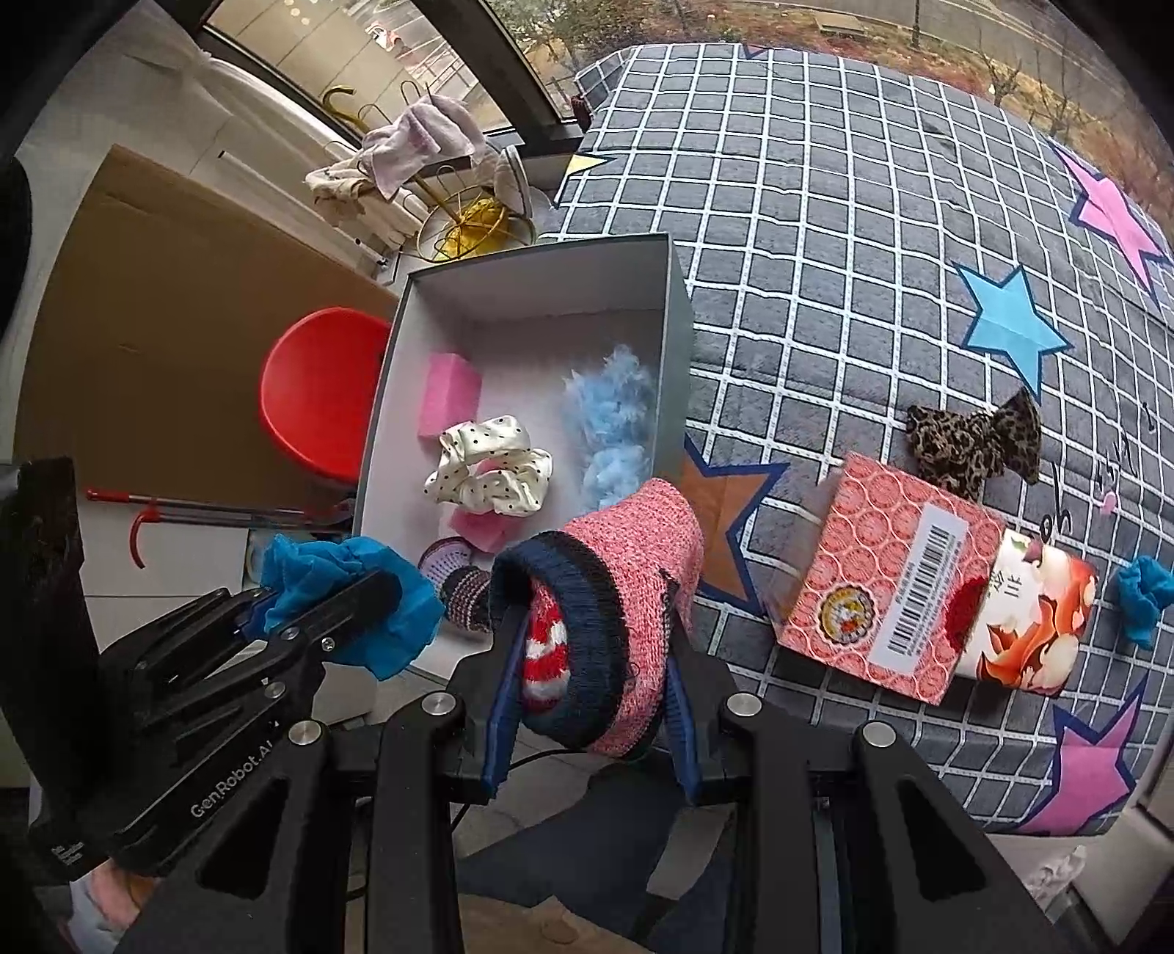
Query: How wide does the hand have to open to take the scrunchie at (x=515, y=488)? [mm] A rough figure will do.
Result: 76
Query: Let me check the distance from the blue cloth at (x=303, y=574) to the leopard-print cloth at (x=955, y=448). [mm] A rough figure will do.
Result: 337
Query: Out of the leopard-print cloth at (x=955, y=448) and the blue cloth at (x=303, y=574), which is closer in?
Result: blue cloth
